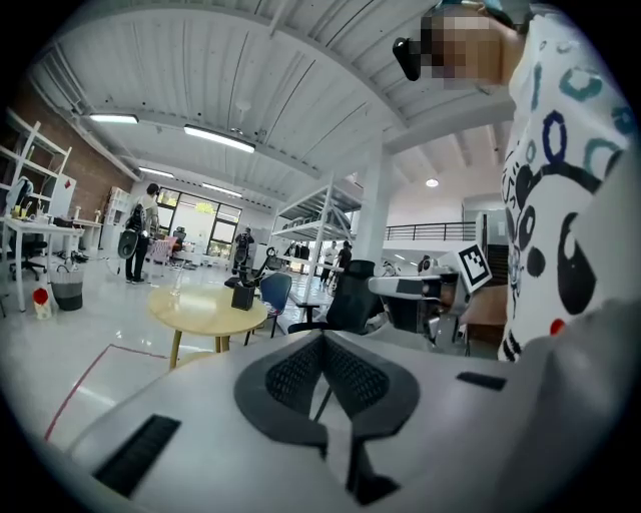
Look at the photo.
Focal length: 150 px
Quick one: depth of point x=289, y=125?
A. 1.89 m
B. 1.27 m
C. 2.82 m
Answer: A. 1.89 m
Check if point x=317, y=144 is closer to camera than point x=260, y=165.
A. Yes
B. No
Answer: A. Yes
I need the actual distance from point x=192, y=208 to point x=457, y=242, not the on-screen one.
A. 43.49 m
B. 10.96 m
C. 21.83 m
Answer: B. 10.96 m
